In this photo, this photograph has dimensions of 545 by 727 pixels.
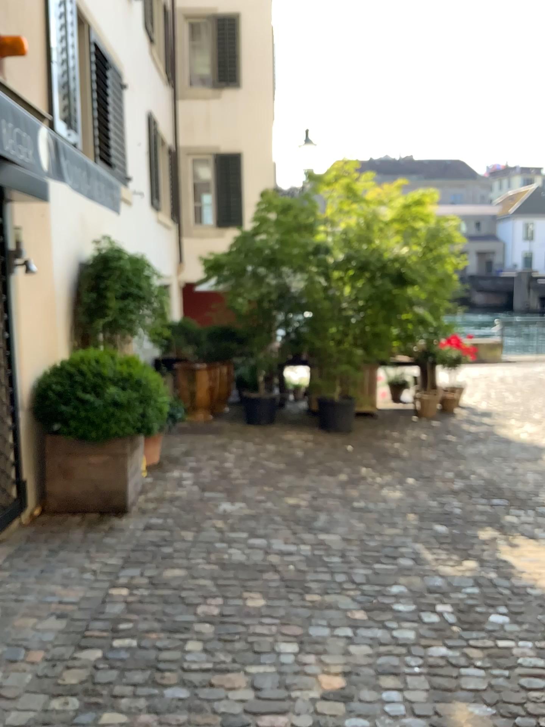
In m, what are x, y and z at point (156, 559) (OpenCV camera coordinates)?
(-0.67, 1.12, 3.48)

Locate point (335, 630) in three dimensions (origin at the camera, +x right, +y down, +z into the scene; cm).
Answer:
(28, 121, 276)

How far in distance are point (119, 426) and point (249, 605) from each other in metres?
1.74

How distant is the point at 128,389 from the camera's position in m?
4.32

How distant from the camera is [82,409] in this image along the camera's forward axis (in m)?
4.19

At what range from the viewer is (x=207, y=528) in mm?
4016

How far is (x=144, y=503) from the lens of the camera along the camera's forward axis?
4535mm

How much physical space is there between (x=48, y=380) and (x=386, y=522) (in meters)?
2.52

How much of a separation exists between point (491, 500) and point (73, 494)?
10.3ft

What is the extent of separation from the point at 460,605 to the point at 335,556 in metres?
0.80

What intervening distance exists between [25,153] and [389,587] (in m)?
2.65

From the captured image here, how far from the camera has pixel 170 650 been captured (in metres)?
2.55

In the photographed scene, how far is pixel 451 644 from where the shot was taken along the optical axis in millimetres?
2672

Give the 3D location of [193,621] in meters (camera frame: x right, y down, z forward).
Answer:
(-0.37, 1.18, 2.79)

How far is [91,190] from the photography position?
124 inches

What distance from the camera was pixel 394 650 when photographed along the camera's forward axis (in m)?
2.61

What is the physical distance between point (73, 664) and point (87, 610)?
1.44 feet

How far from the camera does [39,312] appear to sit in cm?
429
